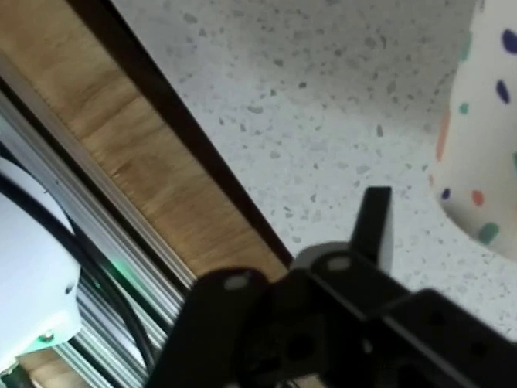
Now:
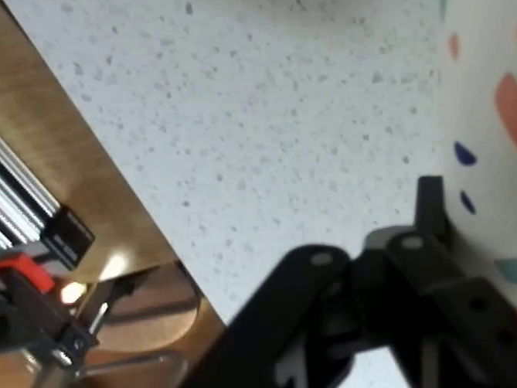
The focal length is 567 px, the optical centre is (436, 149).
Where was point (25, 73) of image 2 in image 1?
[235, 238]
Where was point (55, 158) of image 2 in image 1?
hidden
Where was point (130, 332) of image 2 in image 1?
out of view
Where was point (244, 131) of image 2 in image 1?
[445, 247]
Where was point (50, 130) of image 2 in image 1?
hidden
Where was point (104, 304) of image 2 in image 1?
out of view
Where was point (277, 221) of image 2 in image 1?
hidden
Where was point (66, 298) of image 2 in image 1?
out of view
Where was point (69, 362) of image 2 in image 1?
out of view
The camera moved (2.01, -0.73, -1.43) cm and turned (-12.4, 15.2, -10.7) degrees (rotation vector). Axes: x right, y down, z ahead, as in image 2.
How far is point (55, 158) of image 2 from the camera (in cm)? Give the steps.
Same point in image 1: hidden, so can't triangulate
Estimated depth ≈ 43.0 cm
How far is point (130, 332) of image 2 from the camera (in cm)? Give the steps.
Same point in image 1: out of view, so can't triangulate
Estimated depth ≈ 170.5 cm
